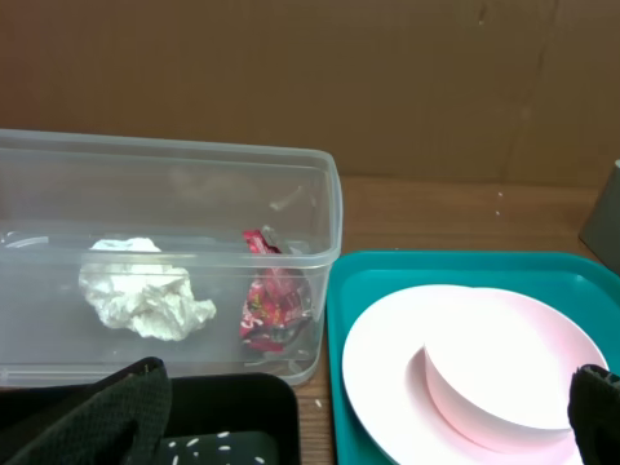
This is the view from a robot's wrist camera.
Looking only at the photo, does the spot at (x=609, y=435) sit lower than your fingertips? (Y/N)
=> Y.
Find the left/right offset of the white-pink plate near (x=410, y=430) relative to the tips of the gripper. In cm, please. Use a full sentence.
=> Taken left-right from the claw, the white-pink plate near (x=410, y=430) is located 2.4 centimetres right.
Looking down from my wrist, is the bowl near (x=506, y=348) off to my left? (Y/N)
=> N
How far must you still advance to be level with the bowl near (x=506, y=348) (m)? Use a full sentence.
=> The forward distance from the fingertips along the tool axis to the bowl near (x=506, y=348) is 0.177 metres.
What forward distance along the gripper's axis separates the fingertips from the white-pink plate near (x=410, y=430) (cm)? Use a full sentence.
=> The axial distance from the jaws to the white-pink plate near (x=410, y=430) is 10.8 centimetres.
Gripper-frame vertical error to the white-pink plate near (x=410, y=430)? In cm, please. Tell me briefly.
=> It's 15.1 centimetres down.
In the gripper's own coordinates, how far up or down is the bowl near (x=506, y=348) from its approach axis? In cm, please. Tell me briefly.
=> It's 14.6 centimetres down.
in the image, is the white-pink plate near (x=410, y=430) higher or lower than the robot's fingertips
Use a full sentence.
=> In the image, the white-pink plate near (x=410, y=430) appears lower than the robot's fingertips.
